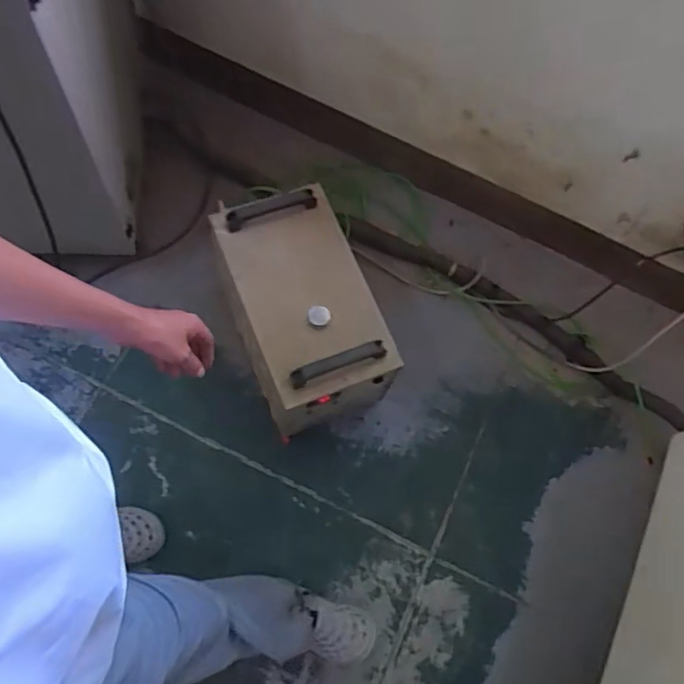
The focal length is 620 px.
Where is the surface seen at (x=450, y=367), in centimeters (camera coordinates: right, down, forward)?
(28.7, 6.8, 164.3)

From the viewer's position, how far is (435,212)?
1.78 meters

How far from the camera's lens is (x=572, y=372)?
5.456 feet

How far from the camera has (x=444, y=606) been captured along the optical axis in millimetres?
1435

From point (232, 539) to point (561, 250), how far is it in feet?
3.84

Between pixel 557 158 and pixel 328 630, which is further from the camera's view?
pixel 557 158

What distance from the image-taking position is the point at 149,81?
5.637 ft

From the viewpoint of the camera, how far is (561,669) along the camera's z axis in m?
1.41

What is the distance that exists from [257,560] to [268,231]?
75.1 cm

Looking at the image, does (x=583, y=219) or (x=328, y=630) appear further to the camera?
(x=583, y=219)

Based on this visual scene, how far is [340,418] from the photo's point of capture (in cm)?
155.2

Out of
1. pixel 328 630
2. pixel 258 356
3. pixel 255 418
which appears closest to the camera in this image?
pixel 328 630

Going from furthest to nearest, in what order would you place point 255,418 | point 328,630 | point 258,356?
1. point 255,418
2. point 258,356
3. point 328,630

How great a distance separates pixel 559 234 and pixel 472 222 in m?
0.24

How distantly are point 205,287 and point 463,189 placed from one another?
2.509 feet

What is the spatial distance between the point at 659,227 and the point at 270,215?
0.96 meters

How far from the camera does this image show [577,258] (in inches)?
68.32

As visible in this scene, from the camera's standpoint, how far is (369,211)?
179.6 centimetres

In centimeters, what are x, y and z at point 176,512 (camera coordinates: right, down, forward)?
(-38.7, 39.9, 144.8)

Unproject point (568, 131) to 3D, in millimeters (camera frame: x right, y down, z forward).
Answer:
(533, -495, 1454)

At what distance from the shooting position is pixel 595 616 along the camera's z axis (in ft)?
4.67

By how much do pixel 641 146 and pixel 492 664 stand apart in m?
1.22
